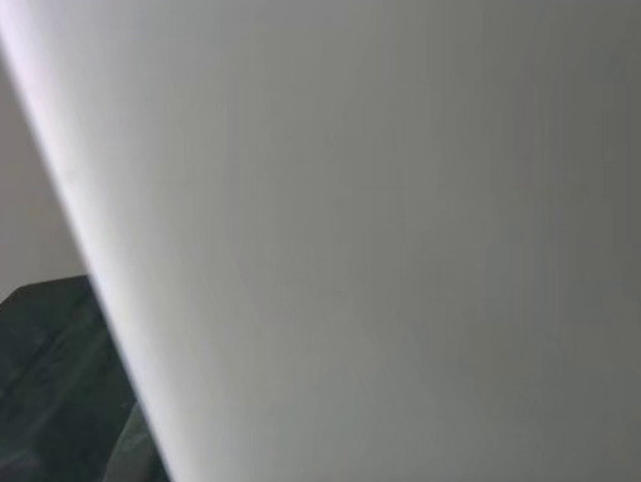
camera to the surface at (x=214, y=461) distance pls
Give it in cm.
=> around 7.0 cm
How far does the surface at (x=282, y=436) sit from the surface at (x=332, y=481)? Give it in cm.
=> around 1.3 cm
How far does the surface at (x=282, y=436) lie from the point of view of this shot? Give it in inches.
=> around 2.6 in
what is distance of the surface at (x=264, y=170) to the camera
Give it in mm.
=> around 49 mm
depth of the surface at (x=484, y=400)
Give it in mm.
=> around 57 mm
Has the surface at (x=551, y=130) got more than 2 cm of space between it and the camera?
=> yes
